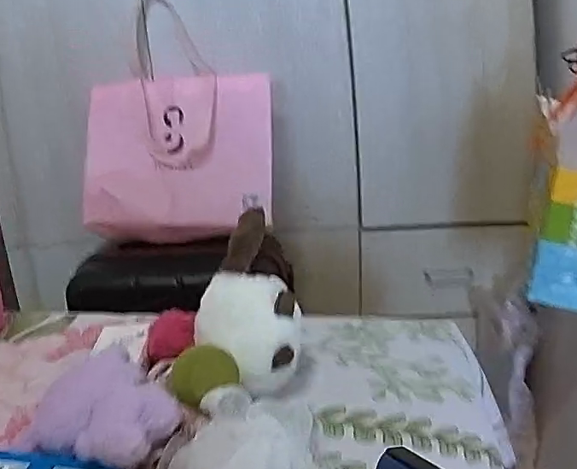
Prompt: Find how much deeper the spot at pixel [77, 239] is than the spot at pixel [274, 434] in this image.
Response: The depth of the spot at pixel [77, 239] exceeds that of the spot at pixel [274, 434] by 0.876 meters.

Prompt: From this vantage point, how far off is the spot at pixel [181, 79]?
Response: The spot at pixel [181, 79] lies at roughly 1.035 meters from the camera.

Prompt: Camera distance of the spot at pixel [215, 148]?
Response: The spot at pixel [215, 148] lies at roughly 1.015 meters from the camera.

Prompt: Quick one: depth of the spot at pixel [4, 460]?
Response: The depth of the spot at pixel [4, 460] is 0.323 meters.

Prompt: What's the camera's distance to the spot at pixel [195, 36]?
Response: In this image, the depth of the spot at pixel [195, 36] is roughly 1.074 meters.

Prompt: Tell me the distance from the camera to the spot at pixel [19, 168].
Response: The spot at pixel [19, 168] lies at roughly 1.144 meters from the camera.

Prompt: Estimate, in the real 3D scene, the distance from the spot at pixel [77, 239] to the spot at pixel [274, 434].
Response: The 3D distance between the spot at pixel [77, 239] and the spot at pixel [274, 434] comes to 0.968 meters.

